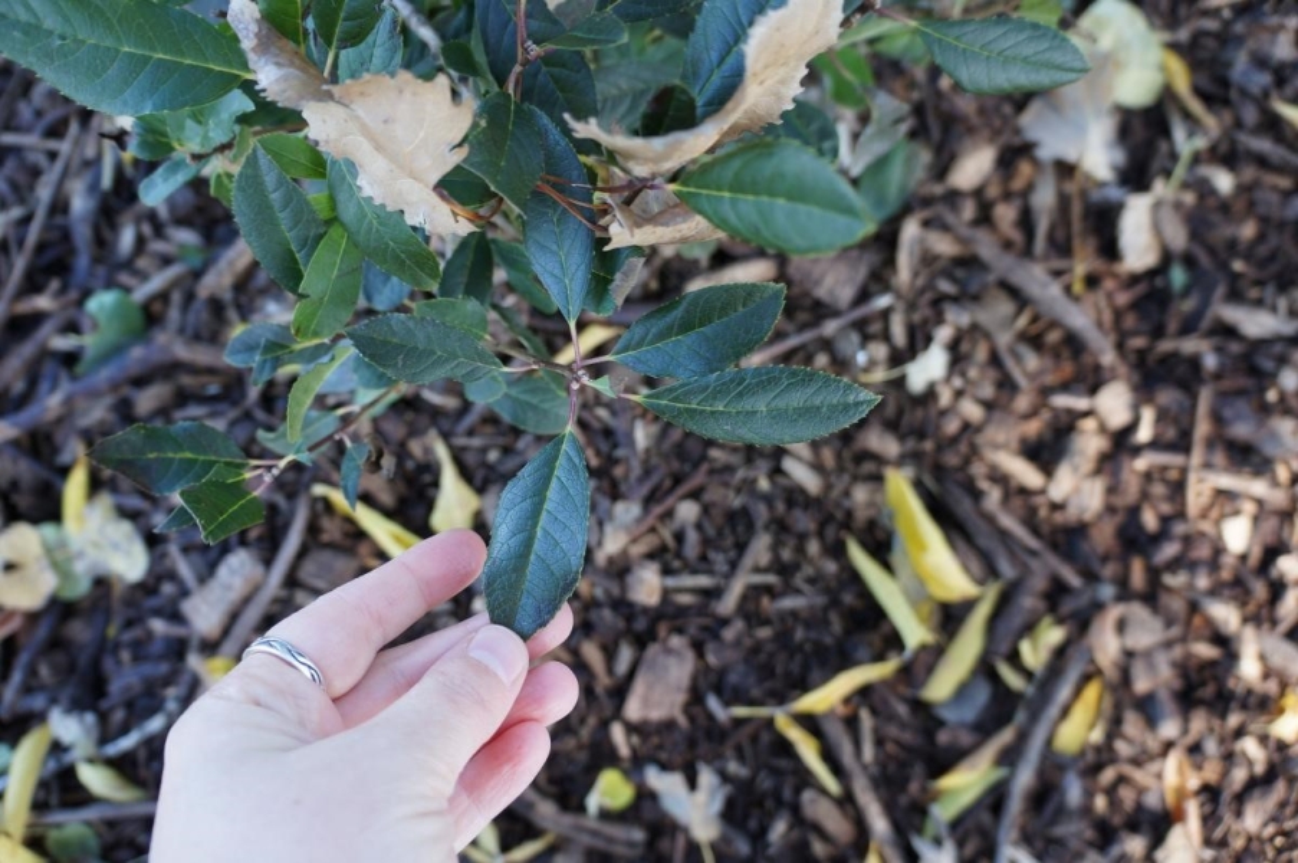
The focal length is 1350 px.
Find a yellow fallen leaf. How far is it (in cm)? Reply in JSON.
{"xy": [926, 542], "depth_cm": 49.6}
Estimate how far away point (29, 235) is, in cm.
53.5
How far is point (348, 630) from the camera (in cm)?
38.2
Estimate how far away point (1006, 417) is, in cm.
52.5
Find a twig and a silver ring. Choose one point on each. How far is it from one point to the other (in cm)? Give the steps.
Twig: pixel (270, 581), depth: about 50.1 cm
Silver ring: pixel (286, 656), depth: about 35.9 cm
Gap across the image: about 4.4 cm
Depth gap = 50.1 - 35.9 = 14.2 cm
Total distance = sqrt(gap across the image^2 + depth gap^2) = sqrt(4.4^2 + 14.2^2) = 14.9 cm
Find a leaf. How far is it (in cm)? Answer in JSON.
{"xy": [761, 404], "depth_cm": 30.4}
